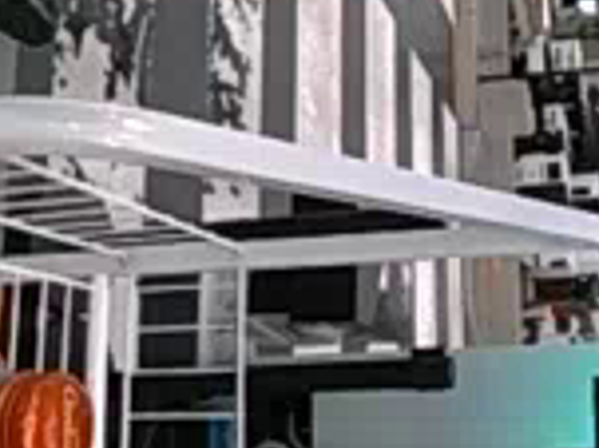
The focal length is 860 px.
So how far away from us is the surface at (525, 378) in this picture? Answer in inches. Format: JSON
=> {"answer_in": 75.1}
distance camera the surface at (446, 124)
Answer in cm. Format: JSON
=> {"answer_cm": 639.5}
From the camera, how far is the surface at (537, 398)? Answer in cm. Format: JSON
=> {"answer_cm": 188.6}
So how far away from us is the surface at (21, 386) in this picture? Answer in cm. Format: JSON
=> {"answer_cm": 29.3}
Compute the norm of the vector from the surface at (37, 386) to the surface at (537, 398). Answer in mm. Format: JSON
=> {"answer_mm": 1744}
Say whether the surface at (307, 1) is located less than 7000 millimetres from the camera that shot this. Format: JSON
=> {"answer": true}
